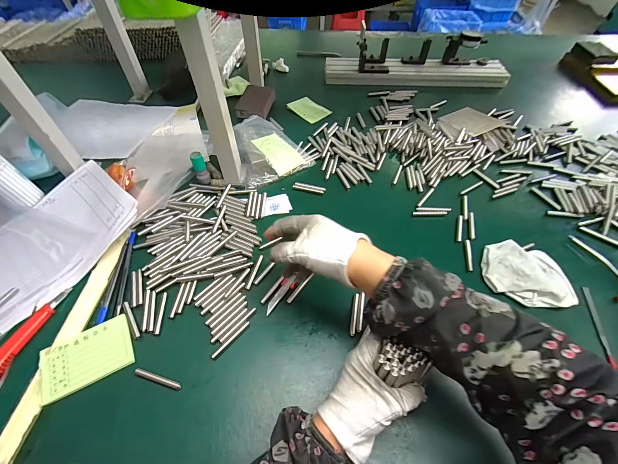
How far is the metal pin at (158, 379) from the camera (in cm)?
32.9
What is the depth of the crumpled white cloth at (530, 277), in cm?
40.0
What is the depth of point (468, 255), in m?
0.432
